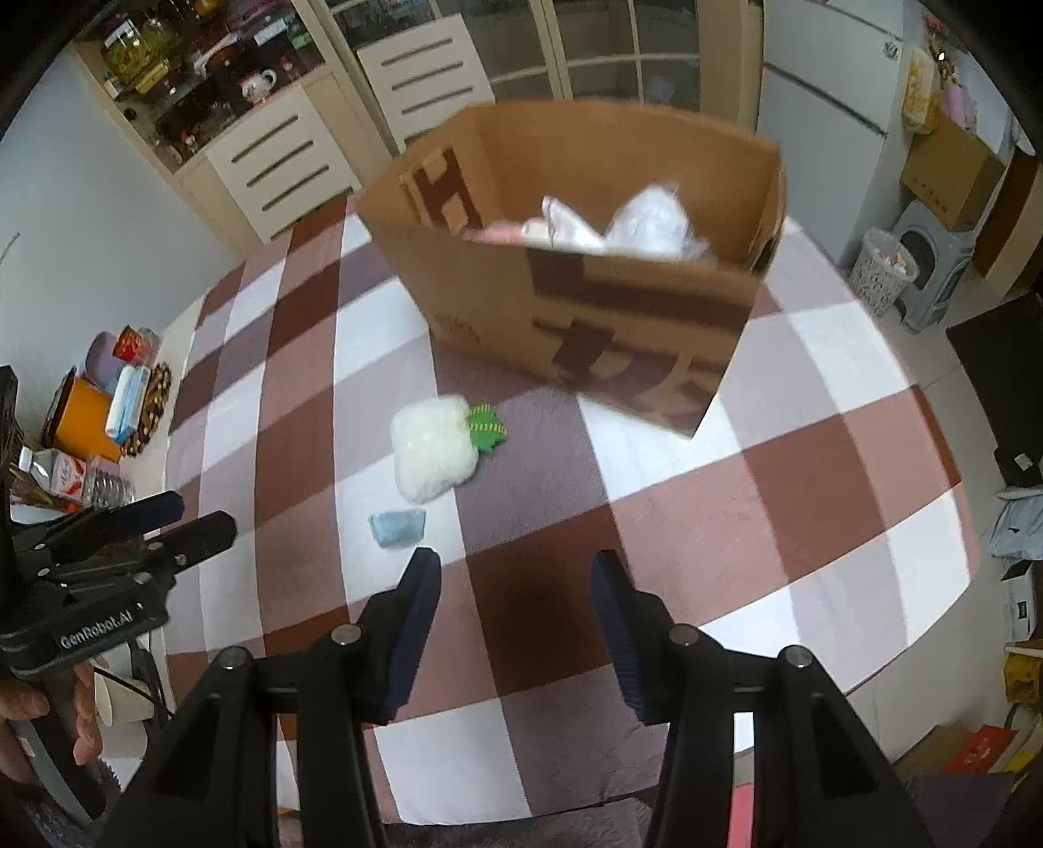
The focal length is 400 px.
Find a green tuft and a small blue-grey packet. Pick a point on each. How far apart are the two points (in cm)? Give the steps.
Green tuft: pixel (485, 430), depth ≈ 28.1 cm
Small blue-grey packet: pixel (397, 528), depth ≈ 26.1 cm
Offset in the image plane ≈ 9.0 cm
Depth offset = 28.1 - 26.1 = 2.0 cm
Distance = sqrt(offset in the image plane^2 + depth offset^2) = sqrt(9.0^2 + 2.0^2) = 9.2 cm
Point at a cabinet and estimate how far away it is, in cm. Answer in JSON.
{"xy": [280, 156], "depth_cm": 77.6}
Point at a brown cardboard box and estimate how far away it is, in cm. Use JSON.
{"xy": [587, 313], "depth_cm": 18.1}
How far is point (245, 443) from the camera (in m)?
0.364
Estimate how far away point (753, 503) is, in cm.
23.9
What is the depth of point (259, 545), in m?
0.316
